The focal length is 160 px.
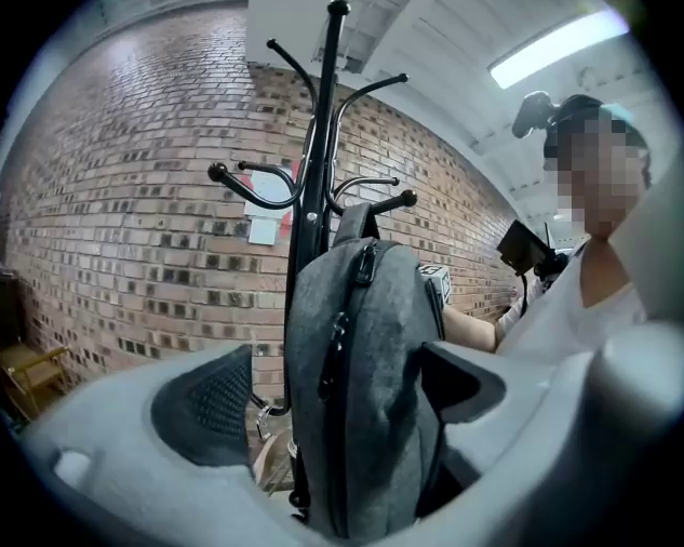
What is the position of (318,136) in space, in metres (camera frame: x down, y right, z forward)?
(-0.198, -0.034, 0.193)

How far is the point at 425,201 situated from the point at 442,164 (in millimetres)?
457

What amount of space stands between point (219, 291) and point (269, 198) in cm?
37.1

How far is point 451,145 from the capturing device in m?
1.025

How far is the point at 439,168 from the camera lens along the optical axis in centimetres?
91.7

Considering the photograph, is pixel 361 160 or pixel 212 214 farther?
pixel 361 160

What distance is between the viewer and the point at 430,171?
2.873ft

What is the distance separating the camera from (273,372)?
52.8 cm

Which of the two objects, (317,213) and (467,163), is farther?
(467,163)

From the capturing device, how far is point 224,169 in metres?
0.130

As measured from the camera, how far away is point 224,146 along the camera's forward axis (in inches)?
18.04

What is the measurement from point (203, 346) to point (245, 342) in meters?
0.158

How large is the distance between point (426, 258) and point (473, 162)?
4.593ft

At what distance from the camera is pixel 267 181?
1.738 feet

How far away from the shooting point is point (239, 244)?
19.54 inches

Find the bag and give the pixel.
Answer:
(359, 396)

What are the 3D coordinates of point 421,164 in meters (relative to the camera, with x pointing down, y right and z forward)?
(-0.680, 0.502, 0.847)
